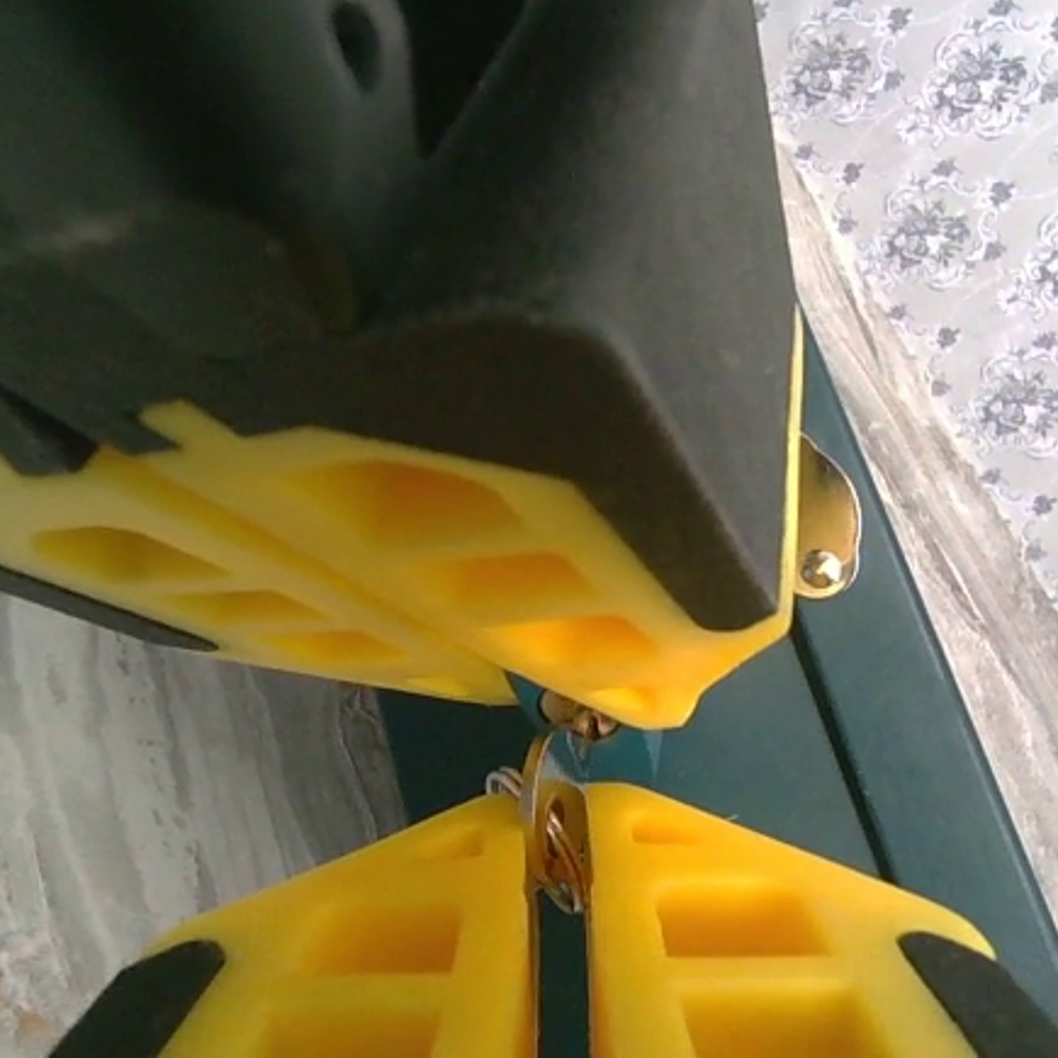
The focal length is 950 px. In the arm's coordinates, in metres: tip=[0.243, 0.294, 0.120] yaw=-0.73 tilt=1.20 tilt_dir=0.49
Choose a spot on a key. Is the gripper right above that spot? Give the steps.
Key: pixel (546, 811)
Going straight down, the gripper lands at: (138, 969)
Gap right in the image ≈ -0.008 m, ignoring height (the point only appears right of the landing spot because of the viewpoint)
Gap up in the image ≈ -0.002 m
Image right, in the arm's axes = (cos(yaw), sin(yaw)) = (cos(-0.73), sin(-0.73)) = (0.745, -0.667)
Image up, in the arm's axes = (-sin(yaw), cos(yaw)) = (0.667, 0.745)
Move = gap right · image right + gap up · image up = -0.008 · (0.745, -0.667) + (-0.002) · (0.667, 0.745) = (-0.007, 0.004) m
Target = tip + move = (0.243, 0.294) + (-0.007, 0.004) = (0.236, 0.298) m
Length of the move = √((-0.007)² + 0.004²) = 0.008 m
Lined up (within 0.02 m)? 0.008 < 0.02, so yes
